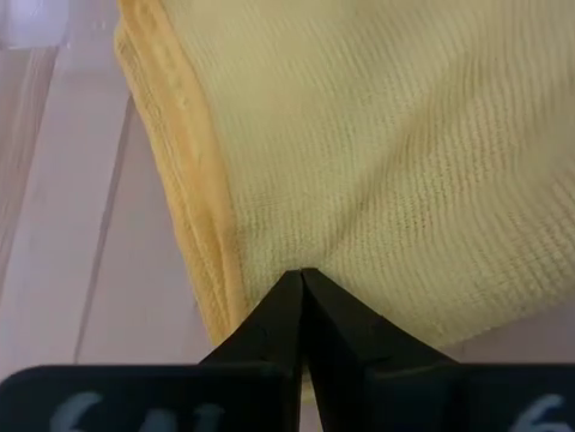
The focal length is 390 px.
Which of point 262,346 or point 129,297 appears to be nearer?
point 262,346

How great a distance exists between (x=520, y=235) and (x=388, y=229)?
0.028m

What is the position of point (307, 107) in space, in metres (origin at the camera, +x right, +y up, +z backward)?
(0.005, 0.030, -0.108)

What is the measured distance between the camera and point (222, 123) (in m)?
0.115

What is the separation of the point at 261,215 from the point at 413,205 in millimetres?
39

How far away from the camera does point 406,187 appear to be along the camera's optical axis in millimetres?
97

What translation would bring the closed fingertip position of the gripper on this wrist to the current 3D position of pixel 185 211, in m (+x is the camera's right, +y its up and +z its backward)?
(-0.034, 0.021, -0.004)

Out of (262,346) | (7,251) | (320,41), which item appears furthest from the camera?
(7,251)

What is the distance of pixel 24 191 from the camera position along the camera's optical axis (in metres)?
0.140

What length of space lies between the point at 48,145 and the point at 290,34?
0.321 ft

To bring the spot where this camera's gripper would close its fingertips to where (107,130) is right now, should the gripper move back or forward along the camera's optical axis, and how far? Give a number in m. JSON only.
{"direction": "forward", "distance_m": 0.022}

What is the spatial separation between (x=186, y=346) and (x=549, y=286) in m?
0.093

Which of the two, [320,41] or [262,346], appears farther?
[320,41]

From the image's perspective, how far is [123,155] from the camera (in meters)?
0.129

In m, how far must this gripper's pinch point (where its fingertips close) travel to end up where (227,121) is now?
0.053

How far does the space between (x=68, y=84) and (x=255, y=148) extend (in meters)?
0.084

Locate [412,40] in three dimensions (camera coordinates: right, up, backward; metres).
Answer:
(0.032, 0.045, -0.102)

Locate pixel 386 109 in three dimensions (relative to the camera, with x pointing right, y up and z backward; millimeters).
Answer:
(25, 27, -101)

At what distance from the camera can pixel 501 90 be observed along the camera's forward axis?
3.69 inches

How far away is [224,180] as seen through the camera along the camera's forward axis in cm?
11.1

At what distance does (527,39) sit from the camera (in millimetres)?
93

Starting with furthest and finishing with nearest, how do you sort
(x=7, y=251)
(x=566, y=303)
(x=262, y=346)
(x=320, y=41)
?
(x=7, y=251) → (x=320, y=41) → (x=566, y=303) → (x=262, y=346)

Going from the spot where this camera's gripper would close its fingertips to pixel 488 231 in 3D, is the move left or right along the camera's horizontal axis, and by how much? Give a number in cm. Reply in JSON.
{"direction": "right", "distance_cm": 4.2}

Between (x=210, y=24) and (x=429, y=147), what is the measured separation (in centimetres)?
7.7

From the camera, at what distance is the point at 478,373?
35 mm

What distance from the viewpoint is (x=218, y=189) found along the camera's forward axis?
11.1cm

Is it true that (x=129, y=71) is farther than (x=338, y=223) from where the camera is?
Yes
